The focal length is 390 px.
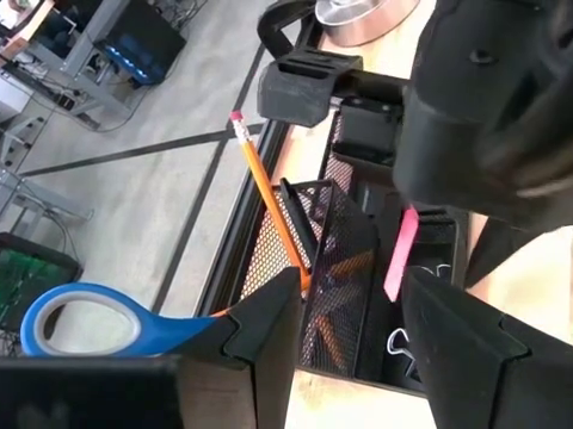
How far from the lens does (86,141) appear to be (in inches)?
142.65

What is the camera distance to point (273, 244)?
0.364 m

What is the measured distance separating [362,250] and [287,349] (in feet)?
0.544

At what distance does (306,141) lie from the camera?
41.1cm

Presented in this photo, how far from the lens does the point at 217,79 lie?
8.612 ft

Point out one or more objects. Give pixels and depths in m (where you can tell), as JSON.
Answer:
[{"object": "orange pencil", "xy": [269, 204], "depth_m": 0.240}, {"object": "pink eraser", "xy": [399, 253]}]

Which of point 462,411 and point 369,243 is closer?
point 462,411

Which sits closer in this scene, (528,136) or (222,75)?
(528,136)

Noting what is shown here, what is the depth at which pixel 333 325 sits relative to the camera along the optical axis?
21.1 centimetres

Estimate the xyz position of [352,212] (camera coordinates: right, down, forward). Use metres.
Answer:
(0.040, -0.001, 0.231)

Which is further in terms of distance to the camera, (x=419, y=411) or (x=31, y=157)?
(x=31, y=157)

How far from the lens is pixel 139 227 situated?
7.665 feet

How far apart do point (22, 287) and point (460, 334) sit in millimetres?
2660

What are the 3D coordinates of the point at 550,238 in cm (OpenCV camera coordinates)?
(16.2, 1.5, 22.2)

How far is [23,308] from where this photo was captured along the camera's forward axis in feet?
7.338

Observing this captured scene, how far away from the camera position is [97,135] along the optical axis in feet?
11.536

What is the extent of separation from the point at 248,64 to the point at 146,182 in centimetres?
98.9
